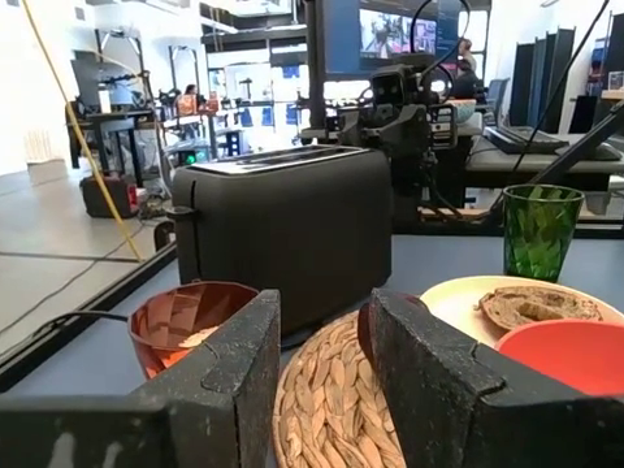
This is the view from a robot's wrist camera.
Question: Okay, how far behind the spot at pixel (367, 304) does the spot at pixel (3, 86) sit?
[A] 182 inches [B] 89 inches
Answer: A

Question: Which lies at the greater depth: the spot at pixel (219, 307) or the spot at pixel (557, 239)?
[A] the spot at pixel (557, 239) [B] the spot at pixel (219, 307)
Answer: A

Question: From the spot at pixel (3, 86), how far is the spot at pixel (367, 304)?
[A] 51 inches [B] 113 inches [C] 247 inches
Answer: C

Question: I'd like the distance from the camera to the spot at pixel (332, 276).
[A] 12 inches [B] 8 inches [C] 25 inches [D] 18 inches
Answer: D

